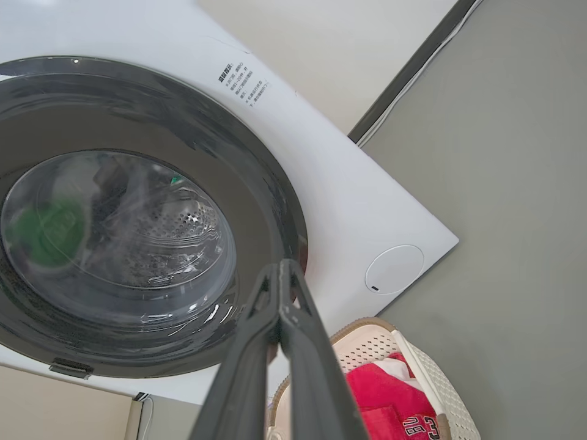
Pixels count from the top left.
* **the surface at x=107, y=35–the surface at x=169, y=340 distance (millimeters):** 424
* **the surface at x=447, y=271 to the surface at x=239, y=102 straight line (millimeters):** 443
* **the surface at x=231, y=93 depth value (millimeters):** 324
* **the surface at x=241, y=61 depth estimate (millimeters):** 312
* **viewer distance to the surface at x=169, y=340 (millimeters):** 470
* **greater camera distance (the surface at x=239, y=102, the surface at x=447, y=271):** surface at x=447, y=271
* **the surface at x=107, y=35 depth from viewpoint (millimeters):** 274
